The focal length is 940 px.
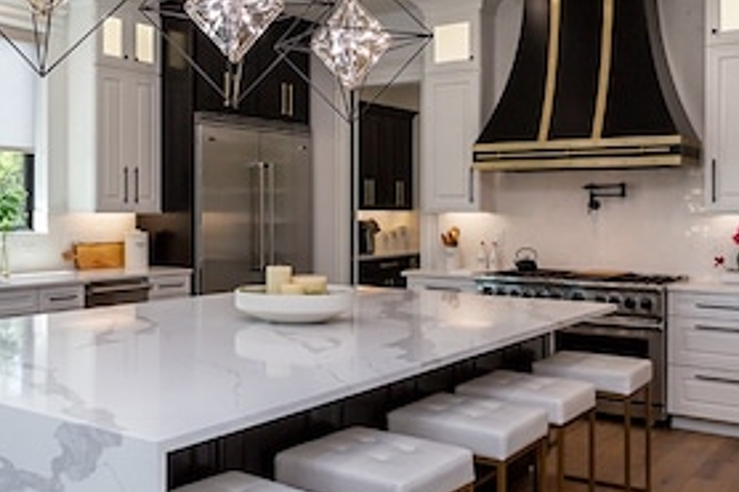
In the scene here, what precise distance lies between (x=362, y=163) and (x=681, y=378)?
296 centimetres

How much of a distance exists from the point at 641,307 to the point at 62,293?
3.40 meters

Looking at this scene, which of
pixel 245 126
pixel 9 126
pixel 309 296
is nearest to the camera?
pixel 309 296

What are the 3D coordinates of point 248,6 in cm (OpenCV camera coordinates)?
(-47, -91, 361)

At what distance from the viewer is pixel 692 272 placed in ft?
20.9

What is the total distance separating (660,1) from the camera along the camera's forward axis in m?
6.38

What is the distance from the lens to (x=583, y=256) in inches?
265

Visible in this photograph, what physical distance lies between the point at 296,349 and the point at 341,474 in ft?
1.54

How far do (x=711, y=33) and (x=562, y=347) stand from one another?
6.70 ft

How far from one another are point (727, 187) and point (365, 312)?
310 cm

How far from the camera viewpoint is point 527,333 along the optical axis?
324 cm

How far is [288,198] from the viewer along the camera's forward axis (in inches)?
283

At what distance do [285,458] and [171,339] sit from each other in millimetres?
618

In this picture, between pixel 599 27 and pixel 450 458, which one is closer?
pixel 450 458

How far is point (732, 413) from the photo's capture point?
554cm

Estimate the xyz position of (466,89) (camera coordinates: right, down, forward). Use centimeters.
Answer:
(64, -107, 669)

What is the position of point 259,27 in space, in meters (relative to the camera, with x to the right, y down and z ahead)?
(-0.44, -0.85, 3.70)

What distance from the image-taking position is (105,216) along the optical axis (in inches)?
249

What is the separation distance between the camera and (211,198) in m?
6.44

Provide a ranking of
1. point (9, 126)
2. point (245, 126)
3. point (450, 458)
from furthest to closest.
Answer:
point (245, 126), point (9, 126), point (450, 458)

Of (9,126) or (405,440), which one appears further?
(9,126)

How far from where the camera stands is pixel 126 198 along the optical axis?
20.1 feet
